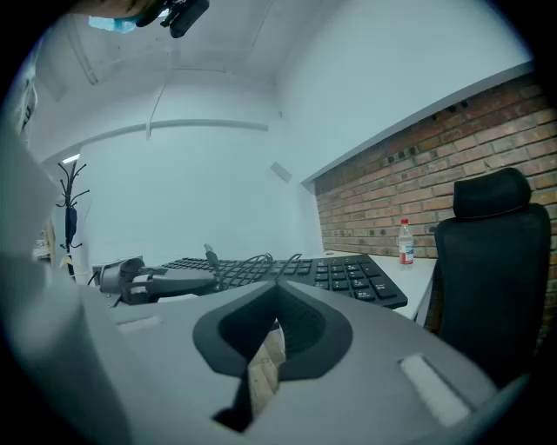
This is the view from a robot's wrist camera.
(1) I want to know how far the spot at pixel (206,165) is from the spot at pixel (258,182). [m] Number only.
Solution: 0.519
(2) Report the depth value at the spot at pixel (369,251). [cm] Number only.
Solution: 81.9
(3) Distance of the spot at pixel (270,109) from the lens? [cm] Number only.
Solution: 140.0
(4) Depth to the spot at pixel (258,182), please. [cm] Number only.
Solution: 125.9
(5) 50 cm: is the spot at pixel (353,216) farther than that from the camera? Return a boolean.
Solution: true
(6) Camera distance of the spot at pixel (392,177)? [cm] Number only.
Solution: 63.5
